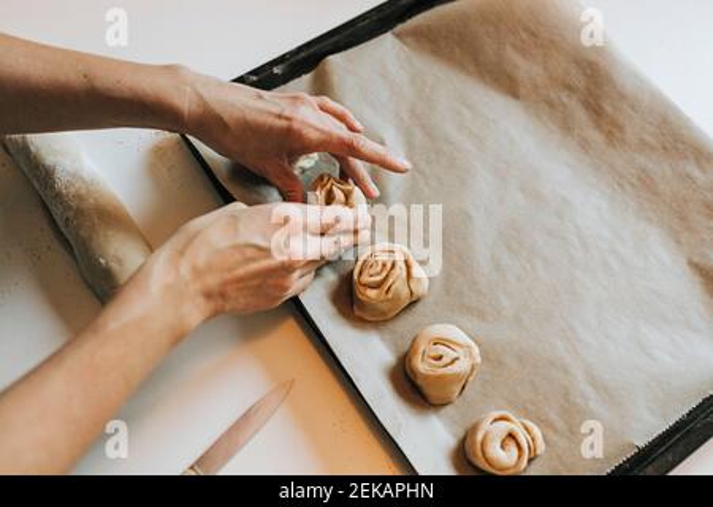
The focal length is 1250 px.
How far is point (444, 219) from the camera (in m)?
1.089
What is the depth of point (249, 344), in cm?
104.9
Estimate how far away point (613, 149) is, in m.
1.111
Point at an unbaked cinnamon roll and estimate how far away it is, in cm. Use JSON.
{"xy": [503, 444], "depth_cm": 98.0}
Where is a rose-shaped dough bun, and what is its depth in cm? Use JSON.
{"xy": [442, 362], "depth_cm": 99.5}
